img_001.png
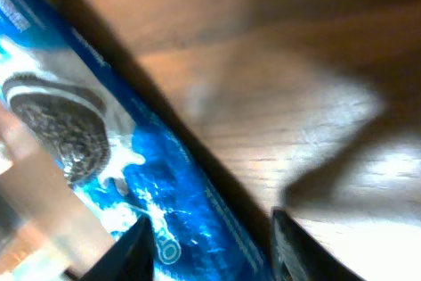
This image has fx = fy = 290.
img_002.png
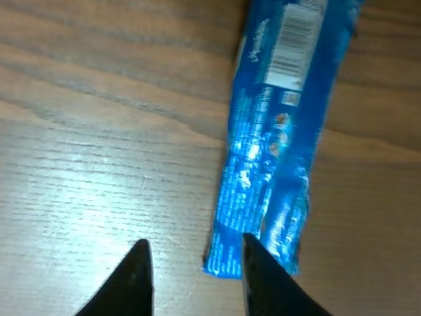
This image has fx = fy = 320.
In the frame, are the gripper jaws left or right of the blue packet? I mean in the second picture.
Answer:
left
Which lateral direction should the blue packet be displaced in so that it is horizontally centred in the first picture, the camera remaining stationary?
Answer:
right
